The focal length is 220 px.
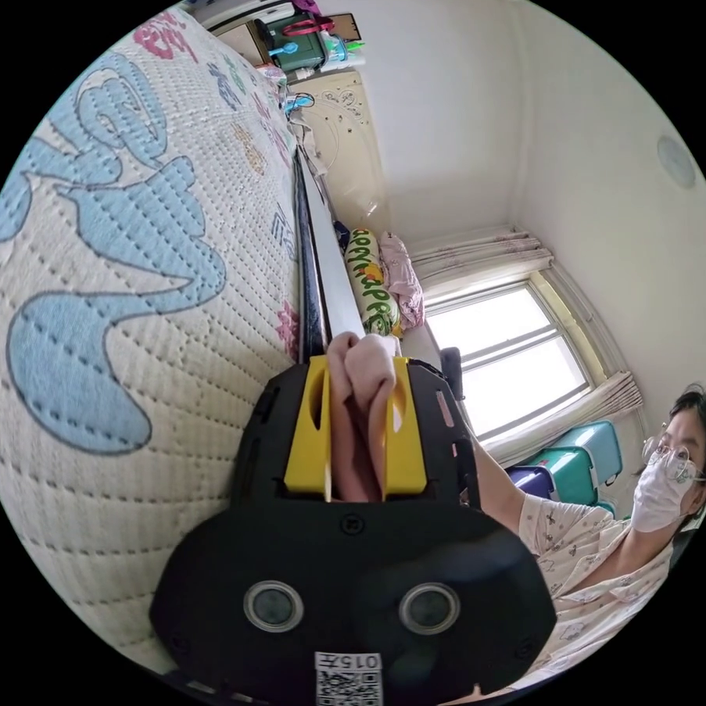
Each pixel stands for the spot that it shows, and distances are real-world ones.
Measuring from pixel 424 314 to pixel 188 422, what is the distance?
270.0 centimetres

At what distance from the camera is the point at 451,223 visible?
3.206 meters

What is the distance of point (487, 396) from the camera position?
2.502 meters

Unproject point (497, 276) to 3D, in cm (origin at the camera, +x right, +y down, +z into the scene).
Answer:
(224.3, -119.3, 284.8)

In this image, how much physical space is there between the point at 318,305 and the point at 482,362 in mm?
3012

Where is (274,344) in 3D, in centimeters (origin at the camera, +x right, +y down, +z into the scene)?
(-7.2, -0.8, 19.5)

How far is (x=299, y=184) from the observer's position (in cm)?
57.5

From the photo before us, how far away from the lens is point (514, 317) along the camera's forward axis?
2.878 m

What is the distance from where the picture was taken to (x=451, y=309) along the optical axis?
3.232 m

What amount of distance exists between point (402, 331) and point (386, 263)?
847mm

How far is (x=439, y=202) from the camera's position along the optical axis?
2.857m

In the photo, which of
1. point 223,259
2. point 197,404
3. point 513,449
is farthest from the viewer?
point 513,449

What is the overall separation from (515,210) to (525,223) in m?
0.311

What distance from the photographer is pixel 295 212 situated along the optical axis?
44.4cm

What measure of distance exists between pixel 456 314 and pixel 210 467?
11.756 feet

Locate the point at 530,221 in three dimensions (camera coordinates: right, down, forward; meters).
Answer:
(3.184, -2.372, 2.725)

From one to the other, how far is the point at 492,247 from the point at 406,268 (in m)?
2.037

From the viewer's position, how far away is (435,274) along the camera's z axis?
9.879 ft

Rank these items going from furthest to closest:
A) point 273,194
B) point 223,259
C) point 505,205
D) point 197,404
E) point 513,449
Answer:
1. point 505,205
2. point 513,449
3. point 273,194
4. point 223,259
5. point 197,404

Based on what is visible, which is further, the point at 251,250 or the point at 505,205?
the point at 505,205

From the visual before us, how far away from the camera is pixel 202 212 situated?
126 millimetres

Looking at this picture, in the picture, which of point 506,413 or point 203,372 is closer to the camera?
point 203,372

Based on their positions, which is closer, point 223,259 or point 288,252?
point 223,259
